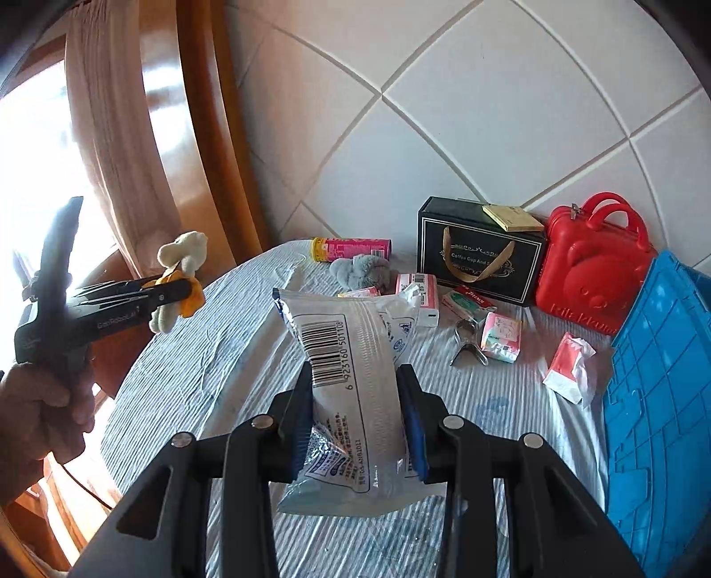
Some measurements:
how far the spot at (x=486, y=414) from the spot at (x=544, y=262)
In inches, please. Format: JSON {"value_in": 12.8}
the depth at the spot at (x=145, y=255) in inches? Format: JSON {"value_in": 44.5}
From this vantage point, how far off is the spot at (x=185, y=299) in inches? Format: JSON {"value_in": 8.7}
